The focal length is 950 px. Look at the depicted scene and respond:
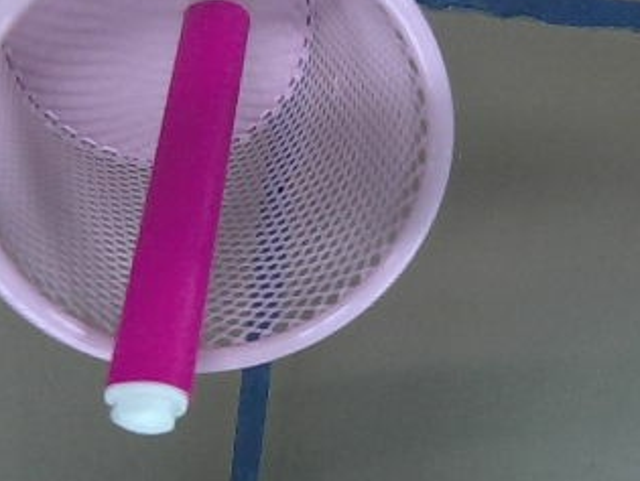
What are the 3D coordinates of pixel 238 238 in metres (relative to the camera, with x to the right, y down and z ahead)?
(-0.019, 0.000, 0.227)

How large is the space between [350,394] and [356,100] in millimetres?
141

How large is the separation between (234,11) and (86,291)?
2.94 inches

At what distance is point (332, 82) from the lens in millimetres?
234

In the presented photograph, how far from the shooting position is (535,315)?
332mm

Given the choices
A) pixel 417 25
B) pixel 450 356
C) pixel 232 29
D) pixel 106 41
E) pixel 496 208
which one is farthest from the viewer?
pixel 450 356

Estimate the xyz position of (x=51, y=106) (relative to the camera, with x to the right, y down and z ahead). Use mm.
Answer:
(-68, -34, 251)

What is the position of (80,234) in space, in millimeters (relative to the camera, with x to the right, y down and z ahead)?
(-53, -1, 215)

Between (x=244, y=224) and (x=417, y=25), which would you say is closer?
(x=417, y=25)

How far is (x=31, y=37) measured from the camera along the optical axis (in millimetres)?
242

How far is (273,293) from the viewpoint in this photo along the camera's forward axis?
0.205 m

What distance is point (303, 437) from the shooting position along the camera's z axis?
1.090 feet

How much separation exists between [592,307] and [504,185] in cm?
6.7

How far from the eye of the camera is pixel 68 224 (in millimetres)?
215

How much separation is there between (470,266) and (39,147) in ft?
0.480

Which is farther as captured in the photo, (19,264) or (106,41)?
(106,41)

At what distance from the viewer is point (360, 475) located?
34.8cm

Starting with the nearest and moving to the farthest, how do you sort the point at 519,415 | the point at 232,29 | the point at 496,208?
1. the point at 232,29
2. the point at 496,208
3. the point at 519,415

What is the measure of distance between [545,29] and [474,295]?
0.092 metres

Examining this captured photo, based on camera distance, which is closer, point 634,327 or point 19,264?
point 19,264

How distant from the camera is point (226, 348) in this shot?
193 millimetres

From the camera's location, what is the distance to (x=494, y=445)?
0.358 m

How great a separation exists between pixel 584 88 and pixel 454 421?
13.1cm
